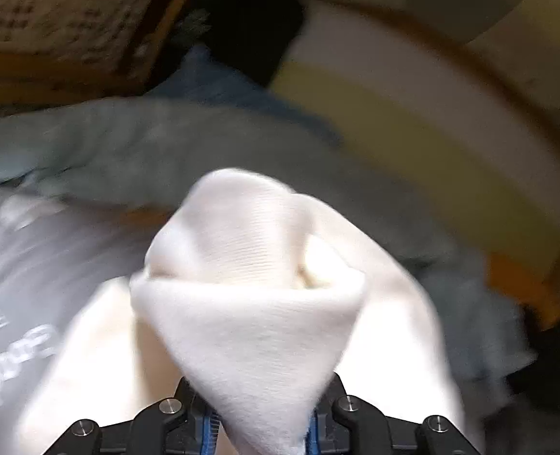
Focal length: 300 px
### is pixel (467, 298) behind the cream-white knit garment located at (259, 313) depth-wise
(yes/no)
Yes.

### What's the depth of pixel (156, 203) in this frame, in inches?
22 in.

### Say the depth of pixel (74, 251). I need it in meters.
0.34 m.

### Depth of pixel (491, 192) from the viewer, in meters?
0.95 m.

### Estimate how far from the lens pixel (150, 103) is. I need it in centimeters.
64 cm.

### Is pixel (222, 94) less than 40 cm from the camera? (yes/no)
No.

